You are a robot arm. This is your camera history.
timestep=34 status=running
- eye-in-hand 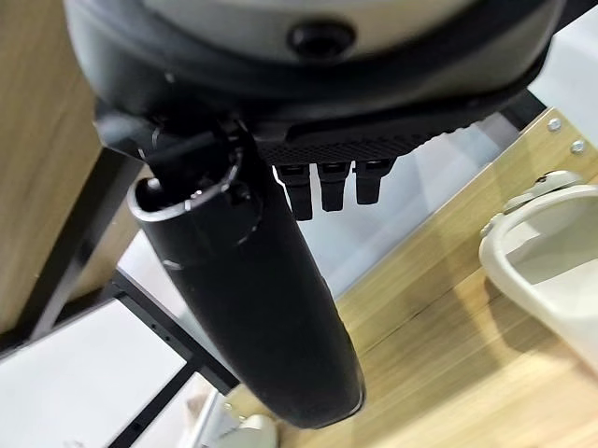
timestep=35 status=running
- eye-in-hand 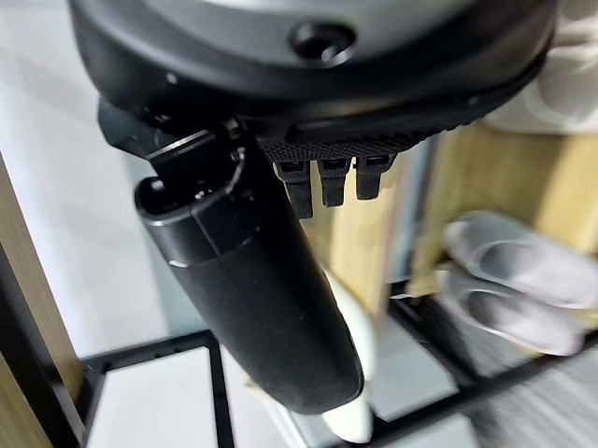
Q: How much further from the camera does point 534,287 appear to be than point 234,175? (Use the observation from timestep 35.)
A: 38.1 centimetres
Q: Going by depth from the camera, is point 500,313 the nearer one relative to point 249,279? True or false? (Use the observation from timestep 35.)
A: False
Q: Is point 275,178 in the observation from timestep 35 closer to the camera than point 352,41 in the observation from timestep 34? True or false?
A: False
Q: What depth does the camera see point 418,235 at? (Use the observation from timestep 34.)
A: 31.3 centimetres
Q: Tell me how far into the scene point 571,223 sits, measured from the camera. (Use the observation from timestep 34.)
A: 22.6 centimetres
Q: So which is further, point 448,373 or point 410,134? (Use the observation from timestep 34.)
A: Point 448,373
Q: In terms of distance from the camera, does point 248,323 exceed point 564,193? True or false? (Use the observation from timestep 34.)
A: False
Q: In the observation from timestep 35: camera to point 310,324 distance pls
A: 7.5 centimetres
